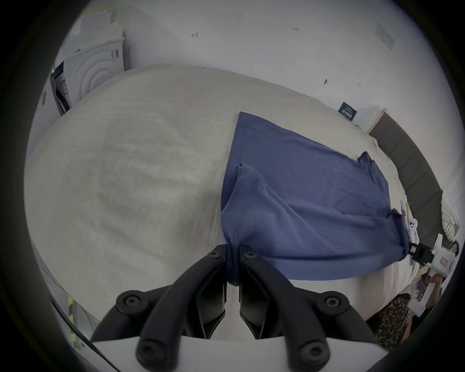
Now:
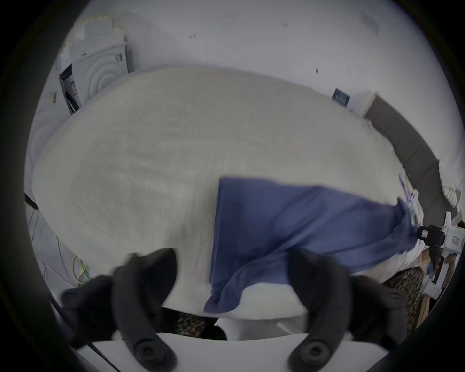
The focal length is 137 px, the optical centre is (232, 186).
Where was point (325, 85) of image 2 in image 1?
[332, 97]
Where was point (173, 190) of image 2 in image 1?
[152, 266]
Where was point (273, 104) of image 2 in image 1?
[281, 124]
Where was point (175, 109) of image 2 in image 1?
[158, 128]
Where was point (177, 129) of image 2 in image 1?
[156, 165]
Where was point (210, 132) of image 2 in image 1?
[198, 172]
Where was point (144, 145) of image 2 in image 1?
[117, 188]
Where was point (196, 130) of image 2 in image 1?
[181, 168]
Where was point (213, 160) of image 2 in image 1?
[200, 224]
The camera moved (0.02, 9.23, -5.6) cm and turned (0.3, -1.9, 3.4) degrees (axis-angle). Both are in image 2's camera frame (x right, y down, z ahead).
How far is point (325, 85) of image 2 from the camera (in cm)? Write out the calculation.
In image 1: (332, 97)
Lens distortion: too large to triangulate
Depth ~ 74.6 cm
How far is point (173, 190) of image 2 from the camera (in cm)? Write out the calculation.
In image 1: (152, 266)
Lens distortion: too large to triangulate
Depth ~ 18.2 cm
